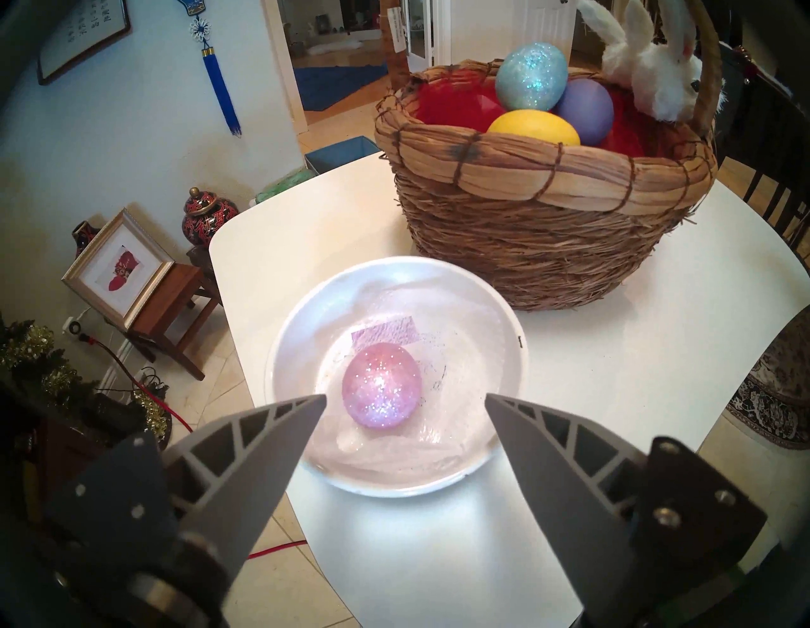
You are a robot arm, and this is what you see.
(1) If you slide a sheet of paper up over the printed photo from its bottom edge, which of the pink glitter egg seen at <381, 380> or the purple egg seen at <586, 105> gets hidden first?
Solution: the pink glitter egg
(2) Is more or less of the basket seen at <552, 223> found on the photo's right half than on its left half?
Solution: more
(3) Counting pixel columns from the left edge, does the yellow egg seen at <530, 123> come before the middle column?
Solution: no
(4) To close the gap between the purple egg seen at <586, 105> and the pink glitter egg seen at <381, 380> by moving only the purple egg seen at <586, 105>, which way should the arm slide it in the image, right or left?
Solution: left
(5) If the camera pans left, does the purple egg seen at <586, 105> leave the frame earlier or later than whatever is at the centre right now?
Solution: earlier
